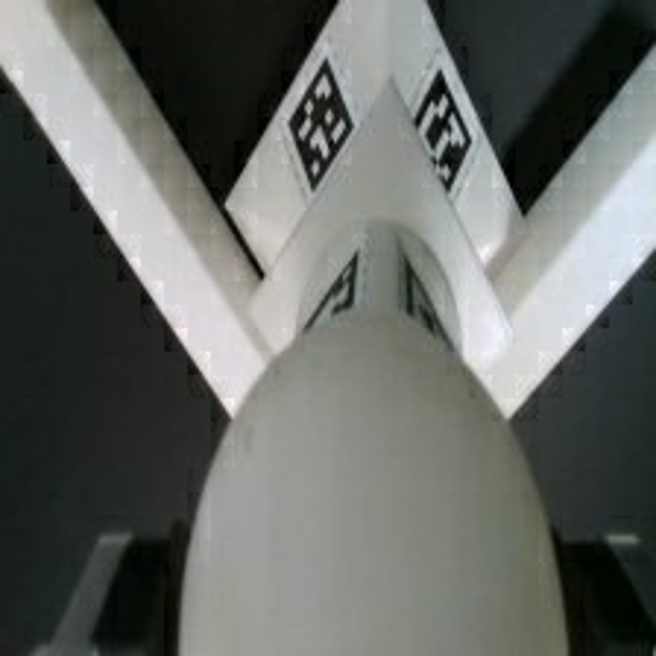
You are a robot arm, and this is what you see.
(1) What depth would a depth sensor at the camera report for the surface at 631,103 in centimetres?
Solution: 16.7 cm
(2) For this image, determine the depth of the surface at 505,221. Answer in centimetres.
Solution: 17.8 cm
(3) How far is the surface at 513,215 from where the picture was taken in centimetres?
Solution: 17.9 cm
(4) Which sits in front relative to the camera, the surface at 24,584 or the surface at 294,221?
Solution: The surface at 294,221
